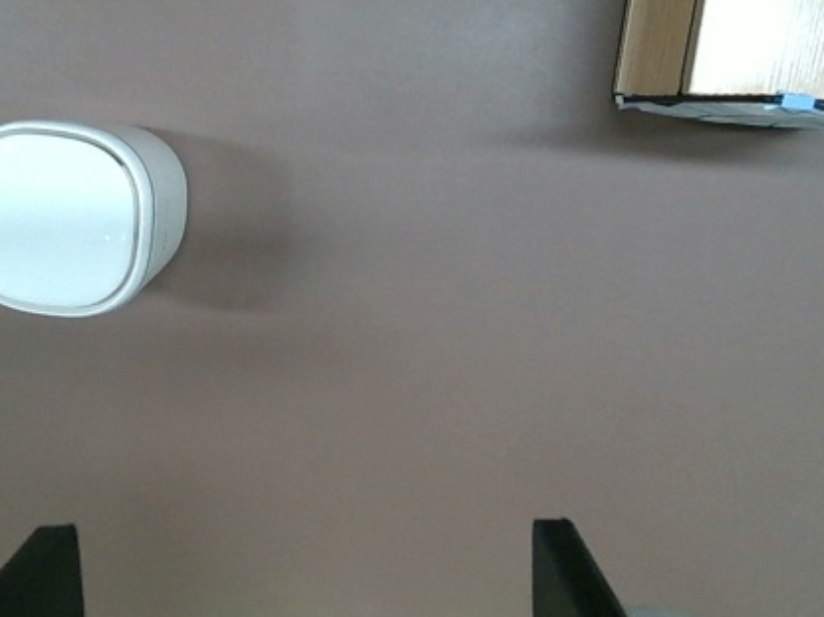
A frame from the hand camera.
Q1. Sideways move to line up with the bin at (70, 221), please. In inches, please. Format: JSON Count right as positive.
A1. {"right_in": -7.3}

Q2. Along the approach vector, what's the offset from the TCP to the bin at (70, 221)? In inches, please. Format: JSON
A2. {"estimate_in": 14.0}

